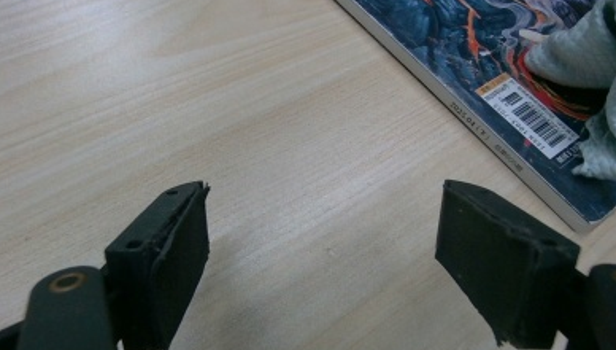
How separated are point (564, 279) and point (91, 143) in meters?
0.149

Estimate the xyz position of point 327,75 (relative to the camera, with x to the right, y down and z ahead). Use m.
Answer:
(0.009, -0.045, 0.155)

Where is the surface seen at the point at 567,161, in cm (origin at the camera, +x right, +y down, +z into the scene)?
(9.9, -0.5, 13.3)

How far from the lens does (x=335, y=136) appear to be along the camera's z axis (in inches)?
5.55

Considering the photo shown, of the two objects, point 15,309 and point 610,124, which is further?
point 610,124

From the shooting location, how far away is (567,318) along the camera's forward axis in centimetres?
6.4

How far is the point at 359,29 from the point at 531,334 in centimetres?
14.7

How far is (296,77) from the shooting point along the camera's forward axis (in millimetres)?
154

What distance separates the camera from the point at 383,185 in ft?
0.434

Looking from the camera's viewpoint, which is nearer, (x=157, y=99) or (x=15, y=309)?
(x=15, y=309)

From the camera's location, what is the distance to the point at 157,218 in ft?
0.235

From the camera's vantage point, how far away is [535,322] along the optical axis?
66mm

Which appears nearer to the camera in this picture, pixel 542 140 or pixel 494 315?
pixel 494 315

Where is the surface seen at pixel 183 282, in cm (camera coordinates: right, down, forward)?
(-2.8, 2.4, 7.5)

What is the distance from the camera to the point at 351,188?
0.429ft

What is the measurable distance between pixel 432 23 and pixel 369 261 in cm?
11.7

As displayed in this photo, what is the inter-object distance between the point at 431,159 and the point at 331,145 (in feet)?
0.133

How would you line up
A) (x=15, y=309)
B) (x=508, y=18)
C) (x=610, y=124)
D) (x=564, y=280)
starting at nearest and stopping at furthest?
(x=564, y=280), (x=15, y=309), (x=610, y=124), (x=508, y=18)

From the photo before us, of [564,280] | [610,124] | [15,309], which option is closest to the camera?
[564,280]

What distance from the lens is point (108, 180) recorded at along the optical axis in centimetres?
12.3

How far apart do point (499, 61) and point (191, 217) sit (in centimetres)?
14.9

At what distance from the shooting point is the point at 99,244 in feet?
0.370

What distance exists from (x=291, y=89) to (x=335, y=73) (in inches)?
0.89
